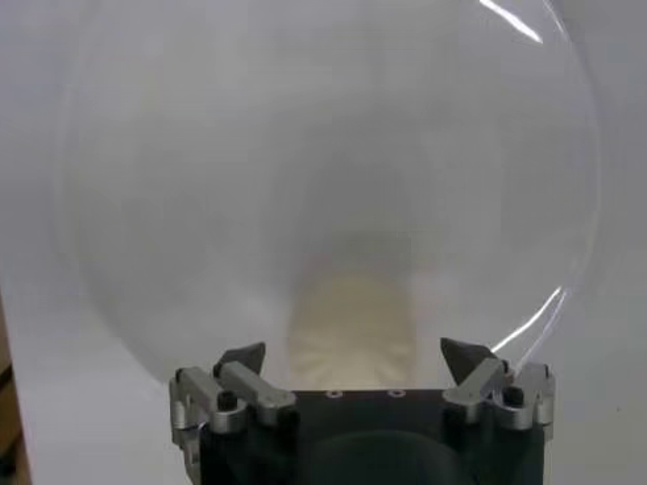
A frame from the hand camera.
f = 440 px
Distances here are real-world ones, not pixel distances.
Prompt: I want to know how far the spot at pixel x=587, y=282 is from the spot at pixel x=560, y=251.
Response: I'd say 0.034 meters.

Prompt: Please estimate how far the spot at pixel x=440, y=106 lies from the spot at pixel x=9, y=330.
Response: Roughly 0.296 meters in a straight line.

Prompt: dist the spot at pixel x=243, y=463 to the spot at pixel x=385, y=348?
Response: Close to 0.165 meters.

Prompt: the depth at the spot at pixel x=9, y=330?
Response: Close to 0.263 meters.

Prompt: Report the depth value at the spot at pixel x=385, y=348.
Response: It's about 0.281 meters away.

